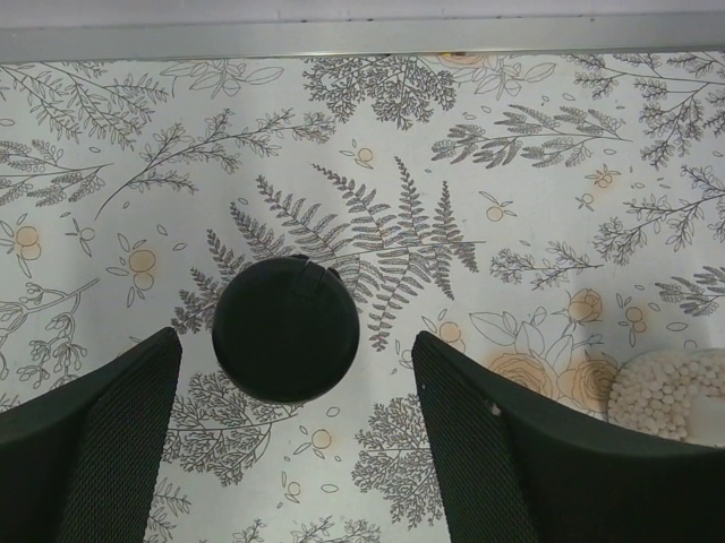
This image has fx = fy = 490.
<question>The knobbed lid width? Round it.</question>
<answer>The knobbed lid is approximately 4 cm in width.</answer>
<question>How far off is the knobbed lid from whoever took this picture? Round it.</question>
<answer>Looking through the camera, the knobbed lid is about 13 cm away.</answer>
